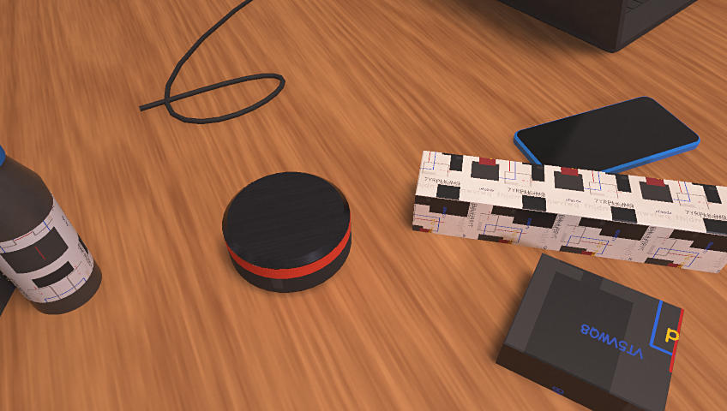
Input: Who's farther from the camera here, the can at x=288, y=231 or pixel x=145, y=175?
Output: Pixel x=145, y=175
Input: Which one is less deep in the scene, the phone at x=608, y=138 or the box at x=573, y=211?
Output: The box
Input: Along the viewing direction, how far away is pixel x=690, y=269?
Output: Approximately 14.1 inches
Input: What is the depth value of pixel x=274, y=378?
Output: Approximately 12.2 inches
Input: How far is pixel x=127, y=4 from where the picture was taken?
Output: Approximately 24.2 inches
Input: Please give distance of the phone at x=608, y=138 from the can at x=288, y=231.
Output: Approximately 10.9 inches
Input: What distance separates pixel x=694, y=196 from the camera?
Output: Approximately 13.8 inches
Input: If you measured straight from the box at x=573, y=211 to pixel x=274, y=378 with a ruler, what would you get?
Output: Approximately 8.4 inches
